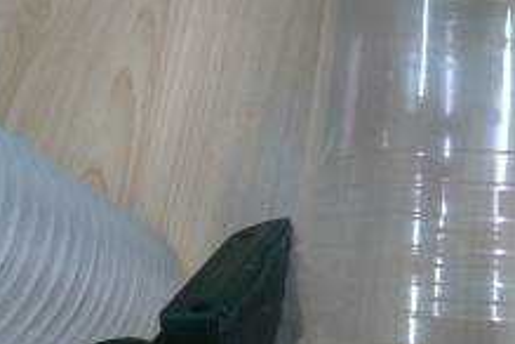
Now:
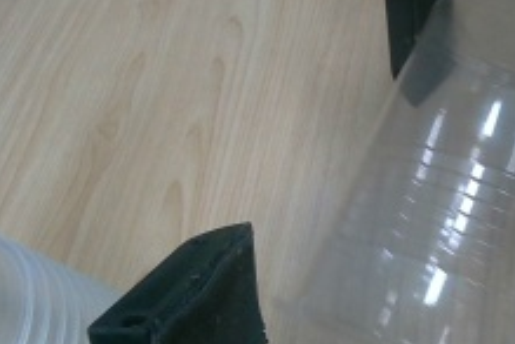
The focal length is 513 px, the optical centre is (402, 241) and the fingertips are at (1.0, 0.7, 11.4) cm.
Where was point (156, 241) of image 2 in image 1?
[103, 134]
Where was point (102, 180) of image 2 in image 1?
[33, 66]
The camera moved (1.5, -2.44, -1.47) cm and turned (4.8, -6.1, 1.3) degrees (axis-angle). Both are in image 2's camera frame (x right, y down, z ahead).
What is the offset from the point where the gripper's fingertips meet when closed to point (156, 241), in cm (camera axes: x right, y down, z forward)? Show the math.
Match in image 1: (103, 134)
Lens distortion: small
Corrected for the turn = (103, 134) rotated by (-4.8, 6.1, -1.3) degrees = (174, 188)
Shift in y = 188 - 241 = -53 px
Pixels from centre = 188 - 241 = -53 px
Depth = (focal length * move down - pixels from centre * move ahead) / shift = (513 * (-2.44) - (-53) * (-1.47)) / (-53) = (-1251.72 - 77.91) / (-53) = -1329.63 / (-53) = 25.1 cm
Right of the camera = (x - centre x) * depth / focal length = (156 - 402) * 25.1 / 513 = -12.0 cm
Down from the camera = (y - centre y) * depth / focal length = (241 - 241) * 25.1 / 513 = 0.0 cm
From the fingertips = (right, down, depth) - fingertips = (-12.0, 0.0, 25.1) - (1.0, 0.7, 11.4) = (-13.0, -0.7, 13.7) cm
Between the fingers? no
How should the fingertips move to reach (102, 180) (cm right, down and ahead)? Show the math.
Match in image 1: (33, 66)
Lens distortion: small
Corrected for the turn = (33, 66) rotated by (-4.8, 6.1, -1.3) degrees = (114, 130)
Shift in y = 130 - 180 = -50 px
Pixels from centre = 130 - 241 = -111 px
Depth = (focal length * move down - pixels from centre * move ahead) / shift = (513 * (-2.44) - (-111) * (-1.47)) / (-50) = (-1251.72 - 163.17) / (-50) = -1414.89 / (-50) = 28.3 cm
Right of the camera: about -16.8 cm
Down from the camera: about -3.4 cm
From the fingertips = (right, down, depth) - fingertips = (-16.8, -3.4, 28.3) - (1.0, 0.7, 11.4) = (-17.8, -4.1, 16.9) cm
Between the fingers? no
